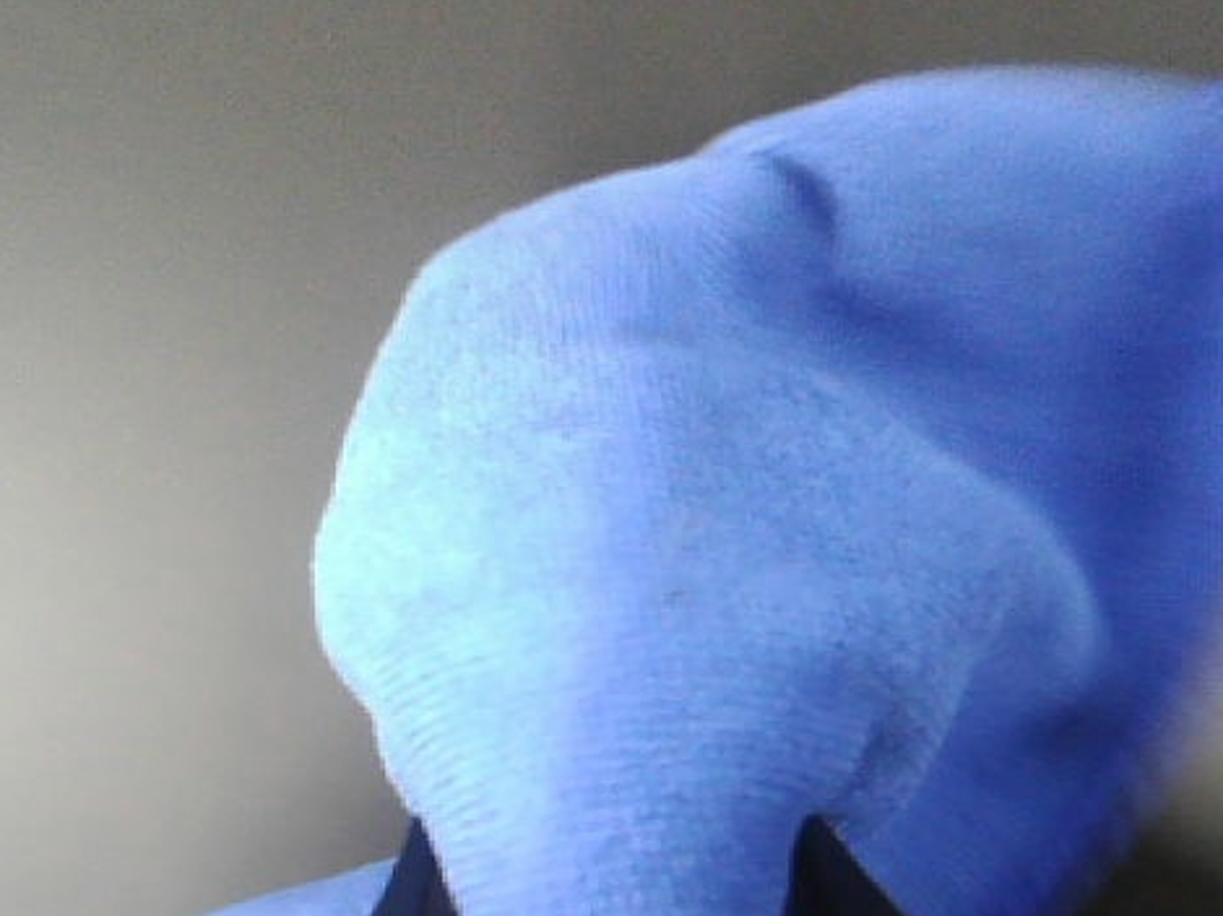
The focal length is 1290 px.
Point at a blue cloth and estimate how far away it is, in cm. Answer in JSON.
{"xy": [841, 467], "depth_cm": 13.0}
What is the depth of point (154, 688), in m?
0.199
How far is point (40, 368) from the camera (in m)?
0.209
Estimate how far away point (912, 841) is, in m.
0.201
